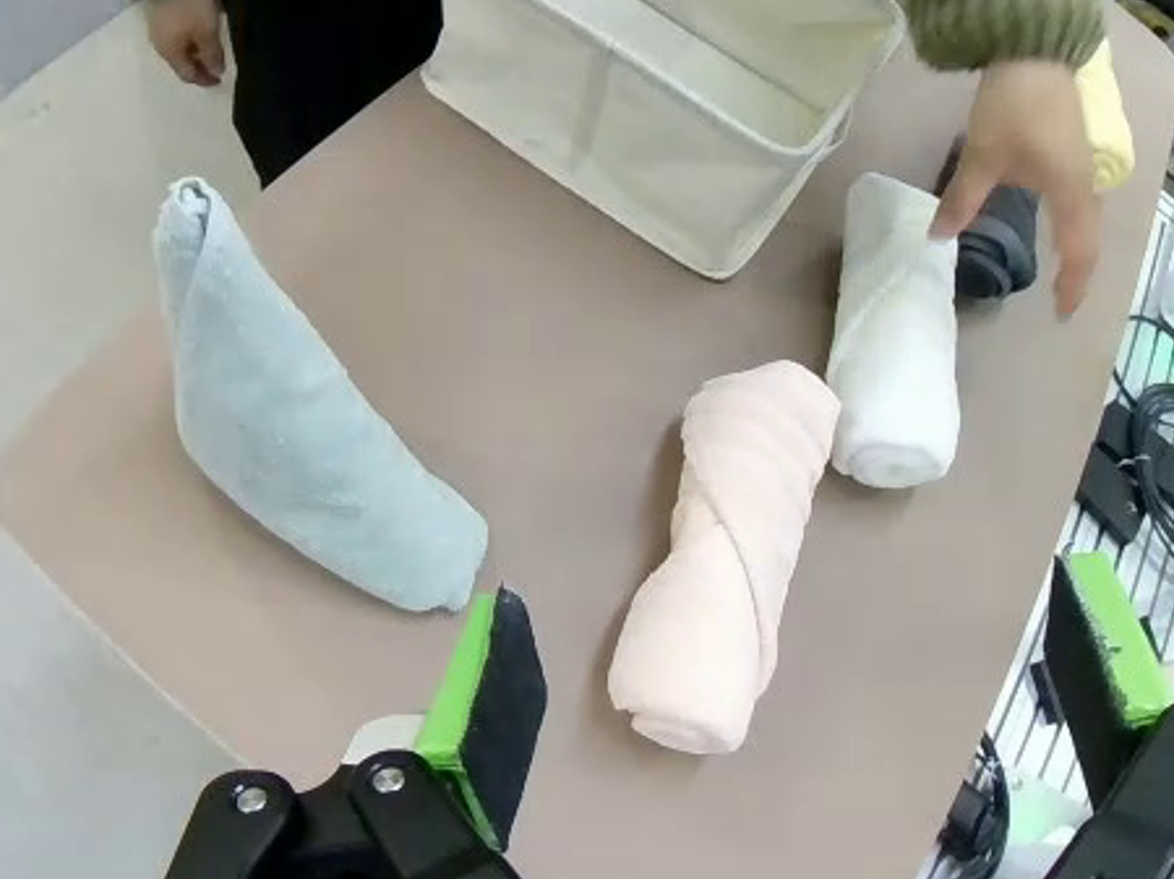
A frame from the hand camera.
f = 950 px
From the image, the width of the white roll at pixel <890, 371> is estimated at 0.080 meters.
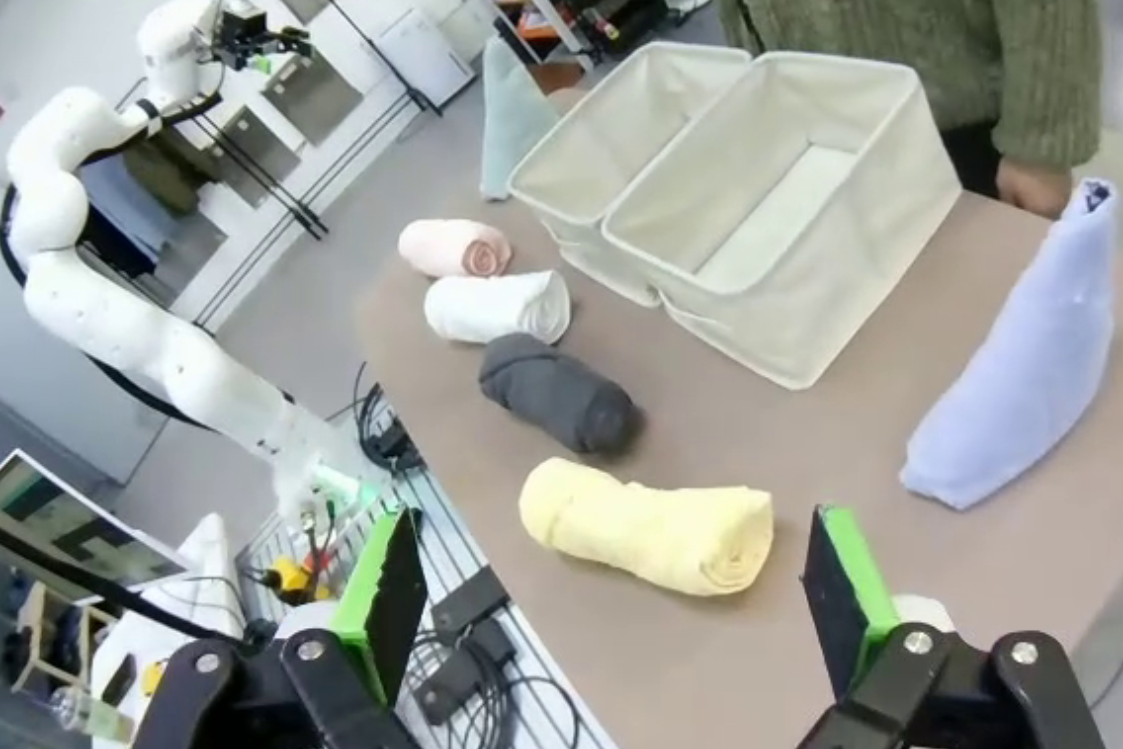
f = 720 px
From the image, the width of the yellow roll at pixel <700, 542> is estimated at 0.071 meters.
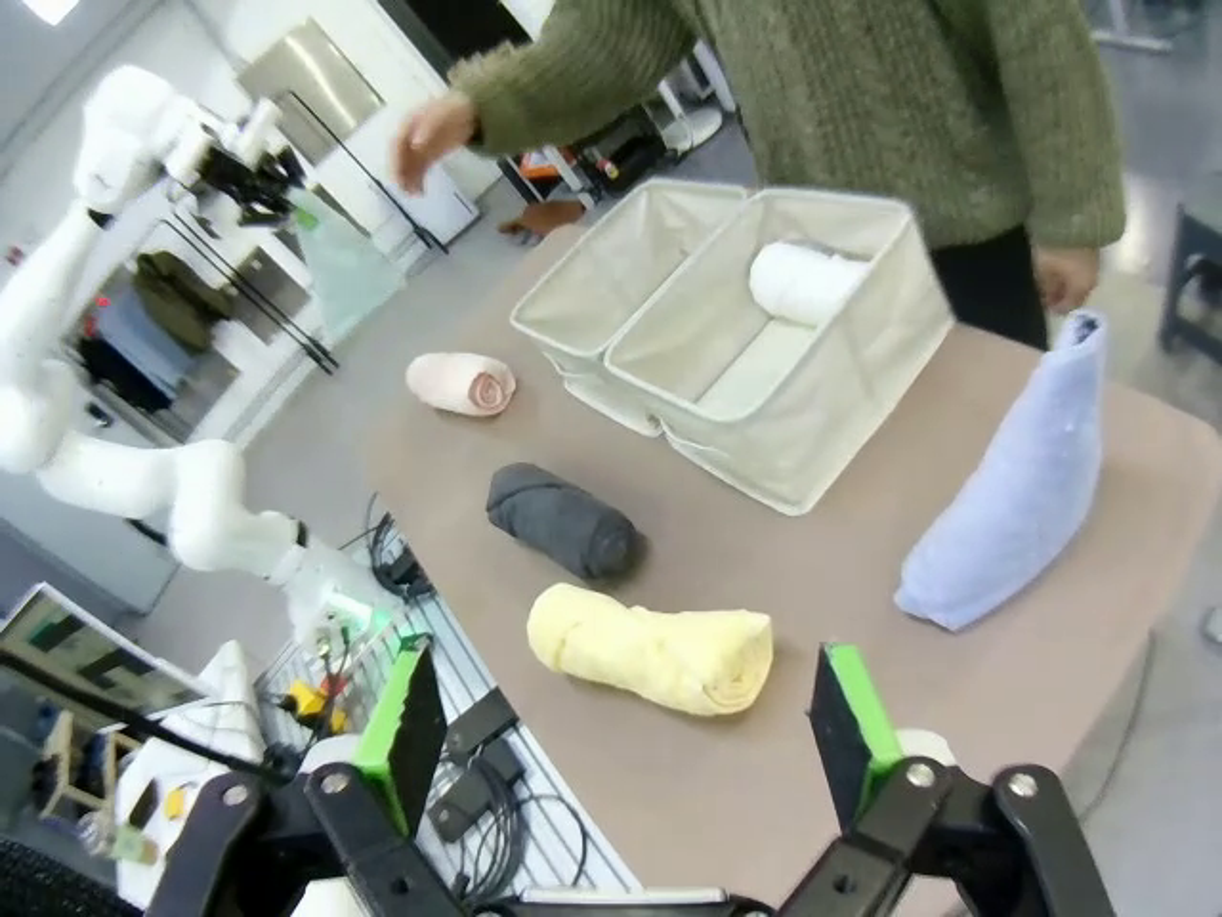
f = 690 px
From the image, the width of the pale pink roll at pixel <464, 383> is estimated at 0.089 meters.
